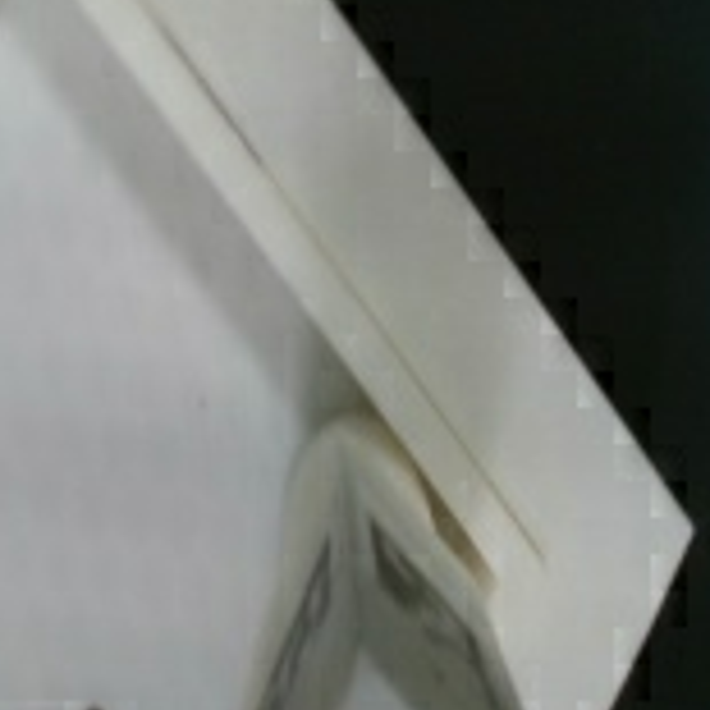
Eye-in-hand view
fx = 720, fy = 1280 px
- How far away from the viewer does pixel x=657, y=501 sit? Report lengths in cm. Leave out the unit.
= 13.6
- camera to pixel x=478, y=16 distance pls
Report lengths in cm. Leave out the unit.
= 15.5
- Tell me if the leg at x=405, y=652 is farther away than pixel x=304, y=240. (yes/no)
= no
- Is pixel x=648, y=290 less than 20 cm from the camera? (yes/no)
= yes
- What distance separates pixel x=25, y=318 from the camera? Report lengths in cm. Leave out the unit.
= 15.5
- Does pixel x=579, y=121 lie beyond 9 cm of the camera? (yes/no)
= yes
